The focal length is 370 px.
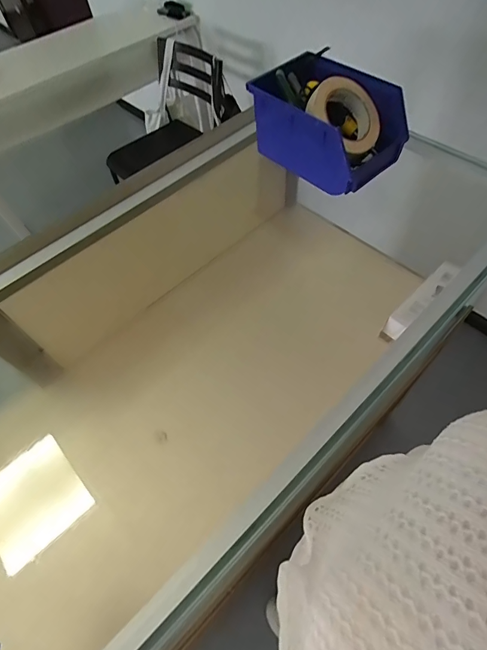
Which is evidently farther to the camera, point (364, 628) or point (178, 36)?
point (178, 36)

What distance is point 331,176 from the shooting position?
543 mm

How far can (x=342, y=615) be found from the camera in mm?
215

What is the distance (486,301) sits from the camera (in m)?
1.295

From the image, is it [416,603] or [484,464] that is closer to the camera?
[416,603]

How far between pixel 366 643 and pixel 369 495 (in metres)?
0.142

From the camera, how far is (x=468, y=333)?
1343 mm

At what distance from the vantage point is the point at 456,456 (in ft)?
0.839

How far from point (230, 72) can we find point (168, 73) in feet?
0.857

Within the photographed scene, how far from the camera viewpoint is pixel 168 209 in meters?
0.781

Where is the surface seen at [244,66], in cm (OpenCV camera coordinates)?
(0.3, -103.9, 149.2)

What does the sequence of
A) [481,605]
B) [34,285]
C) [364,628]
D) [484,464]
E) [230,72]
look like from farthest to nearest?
[230,72]
[34,285]
[484,464]
[364,628]
[481,605]

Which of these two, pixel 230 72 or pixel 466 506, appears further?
pixel 230 72

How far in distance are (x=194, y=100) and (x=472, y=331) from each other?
158.0 centimetres

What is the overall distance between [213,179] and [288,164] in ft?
0.596

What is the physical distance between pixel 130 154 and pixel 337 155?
4.759ft

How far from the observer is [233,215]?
0.762m

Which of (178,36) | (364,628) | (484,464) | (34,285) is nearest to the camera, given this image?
(364,628)

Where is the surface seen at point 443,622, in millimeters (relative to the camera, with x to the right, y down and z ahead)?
(99, 147, 184)

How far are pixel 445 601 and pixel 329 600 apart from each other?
0.069 metres

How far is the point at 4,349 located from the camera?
630mm

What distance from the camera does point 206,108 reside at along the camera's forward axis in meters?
1.744

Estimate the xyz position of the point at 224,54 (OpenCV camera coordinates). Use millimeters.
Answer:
(-78, -1114, 1525)
